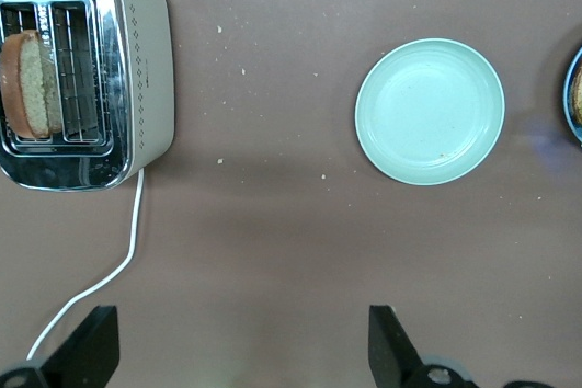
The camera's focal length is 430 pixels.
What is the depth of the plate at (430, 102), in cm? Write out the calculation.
Actual size ≈ 19.7 cm
Opposite edges: (355, 111), (503, 111)
Size in pixels = 503 - 355 = 148 px
Distance = focal length · actual size / size in pixels = 430 · 19.7 / 148 = 57.2 cm
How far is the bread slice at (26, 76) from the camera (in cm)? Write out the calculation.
Actual size ≈ 9.9 cm
Opposite edges: (21, 33), (35, 137)
Size in pixels = √((35 - 21)² + (137 - 33)²) = 105 px
Distance = focal length · actual size / size in pixels = 430 · 9.9 / 105 = 40.5 cm
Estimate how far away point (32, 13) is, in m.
0.44
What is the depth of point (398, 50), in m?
0.56
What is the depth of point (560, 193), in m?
0.61
